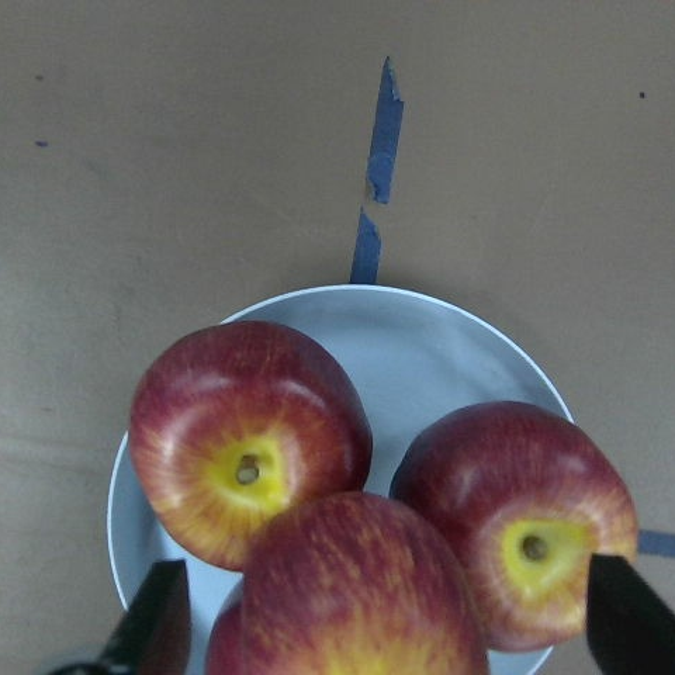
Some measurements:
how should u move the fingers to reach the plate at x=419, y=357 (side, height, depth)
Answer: Travel 2.0 cm to the right, 4.0 cm up and 9.3 cm forward.
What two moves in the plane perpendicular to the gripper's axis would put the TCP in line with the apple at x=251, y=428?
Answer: To line the gripper up with the apple at x=251, y=428 in its own frame, it should move 3.6 cm to the left and 2.8 cm up.
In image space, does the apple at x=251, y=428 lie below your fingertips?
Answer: No.
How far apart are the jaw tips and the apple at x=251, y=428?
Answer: 5.5 cm away.
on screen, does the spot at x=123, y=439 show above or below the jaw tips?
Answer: In the photo, the spot at x=123, y=439 is above the jaw tips.
